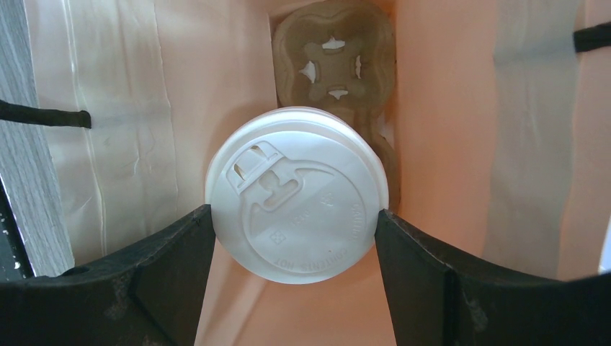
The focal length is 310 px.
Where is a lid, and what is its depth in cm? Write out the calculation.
Pixel: (297, 187)
Edges: (233, 134), (359, 259)
Size in pixels = √((359 − 233)² + (259 − 134)²) = 177 px
Physical size ≈ 7.7 cm
Distance from the camera = focal length × physical size ÷ size in pixels = 310 × 7.7 ÷ 177 = 13.5 cm
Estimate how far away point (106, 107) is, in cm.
10.5
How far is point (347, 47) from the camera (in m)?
0.222
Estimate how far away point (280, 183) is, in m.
0.132
